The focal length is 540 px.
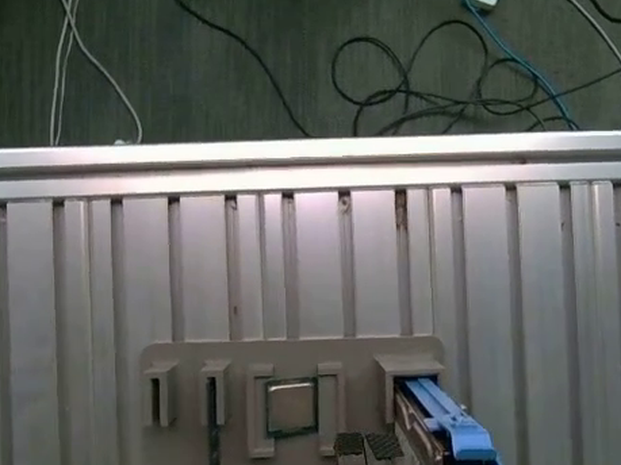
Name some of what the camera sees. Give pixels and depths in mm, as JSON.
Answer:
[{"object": "disk", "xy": [447, 427], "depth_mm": 228}]

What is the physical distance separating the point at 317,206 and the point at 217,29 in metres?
0.997

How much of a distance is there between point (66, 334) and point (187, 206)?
12.2cm

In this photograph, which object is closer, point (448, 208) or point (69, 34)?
point (448, 208)

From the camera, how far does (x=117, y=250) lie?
0.382m

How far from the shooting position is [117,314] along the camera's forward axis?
1.240 feet

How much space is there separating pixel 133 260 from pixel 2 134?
41.65 inches

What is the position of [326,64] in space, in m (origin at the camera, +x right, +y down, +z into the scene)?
(0.038, -0.386, 1.243)

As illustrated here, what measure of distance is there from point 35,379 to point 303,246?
207 millimetres

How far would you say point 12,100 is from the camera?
124.1 cm

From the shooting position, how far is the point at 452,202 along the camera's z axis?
1.265ft

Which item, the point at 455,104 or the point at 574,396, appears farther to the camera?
the point at 455,104

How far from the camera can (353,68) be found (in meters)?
1.243

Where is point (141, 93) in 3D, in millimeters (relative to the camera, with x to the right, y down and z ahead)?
(-382, -313, 1237)

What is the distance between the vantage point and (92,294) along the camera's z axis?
37.7 cm

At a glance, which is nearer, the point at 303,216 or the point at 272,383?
the point at 272,383

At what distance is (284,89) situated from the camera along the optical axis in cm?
123.8

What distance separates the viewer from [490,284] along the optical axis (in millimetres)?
378
